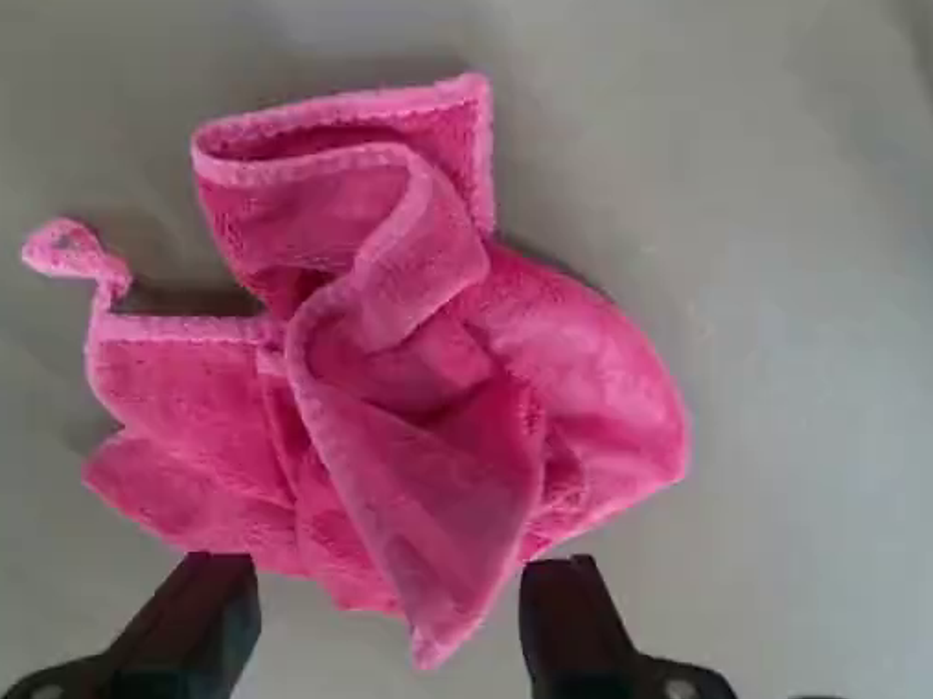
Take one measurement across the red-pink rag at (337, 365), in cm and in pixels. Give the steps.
Physical size ≈ 12.5 cm
Endpoints: (195, 135), (488, 607)
Size in pixels = √((488 − 195)² + (607 − 135)²) = 556 px
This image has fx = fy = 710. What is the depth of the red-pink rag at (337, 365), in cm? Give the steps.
Depth = focal length × physical size / size in pixels = 710 × 12.5 / 556 = 16.0 cm
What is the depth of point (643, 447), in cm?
20.0
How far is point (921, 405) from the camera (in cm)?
21.0
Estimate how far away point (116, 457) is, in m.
0.196
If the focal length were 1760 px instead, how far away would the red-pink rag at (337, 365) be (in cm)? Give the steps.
Depth = focal length × physical size / size in pixels = 1760 × 12.5 / 556 = 39.6 cm
